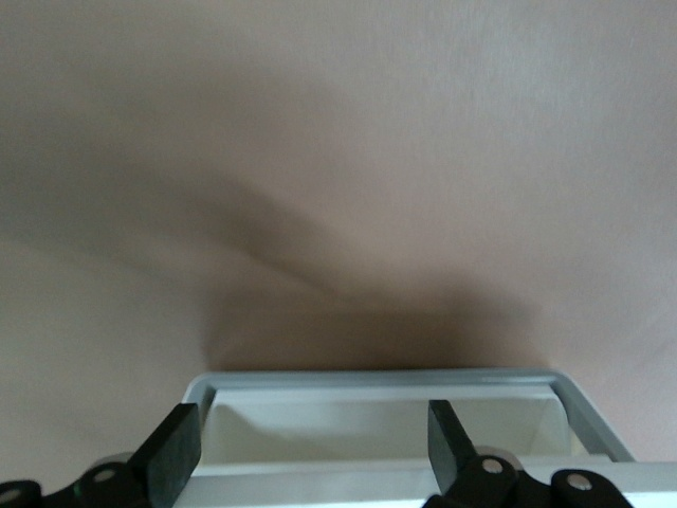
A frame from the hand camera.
Where along the depth axis is the spot at pixel (x=470, y=367), counting from the camera?
Options: 73.5cm | 48.1cm | 31.5cm
=> 31.5cm
Roughly how far is the spot at pixel (x=528, y=150) from the spot at pixel (x=198, y=242) in the actual scene?
Options: 2.3cm | 20.9cm | 10.0cm | 4.8cm
=> 20.9cm
please estimate depth for the spot at pixel (x=435, y=233)
Options: 26.3cm | 46.0cm | 8.6cm | 15.0cm
=> 26.3cm
